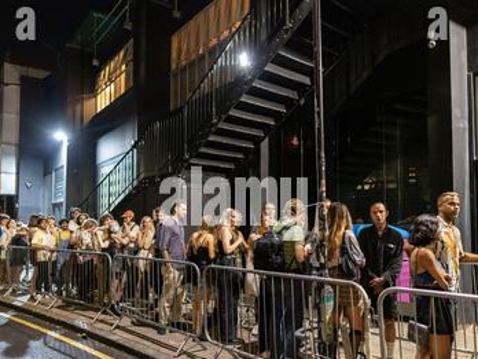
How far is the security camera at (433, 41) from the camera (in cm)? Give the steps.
Edges: (432, 31), (432, 49)
Physical size ≈ 28.3 cm
Apparent size = 49 − 31 = 18 px
Focal length ≈ 450 px
Distance = focal length × physical size ÷ apparent size = 450 × 28.3 ÷ 18 = 707.5 cm
